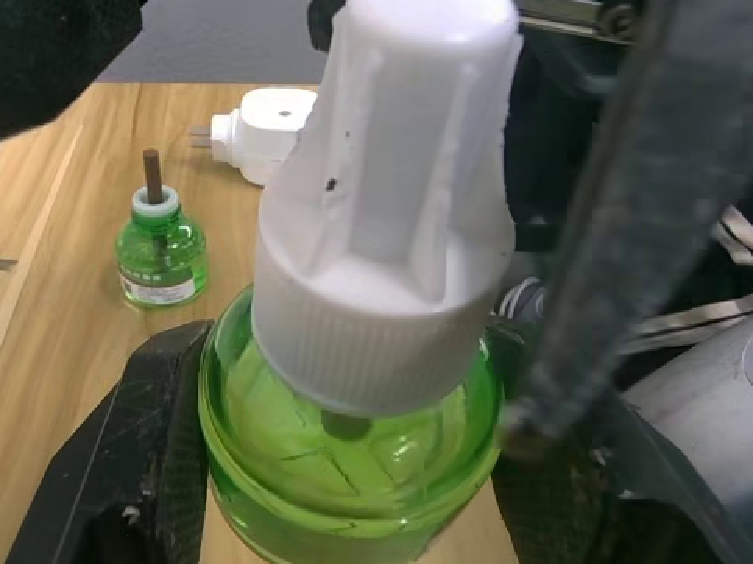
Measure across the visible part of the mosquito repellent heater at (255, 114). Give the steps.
Real size ≈ 5.8 cm
Opposite edges: (225, 163), (273, 88)
Apparent size = √((273 - 225)² + (163 - 88)²) = 89 px
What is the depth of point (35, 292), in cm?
29.7
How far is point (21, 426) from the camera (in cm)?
23.9
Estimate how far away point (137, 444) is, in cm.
6.4
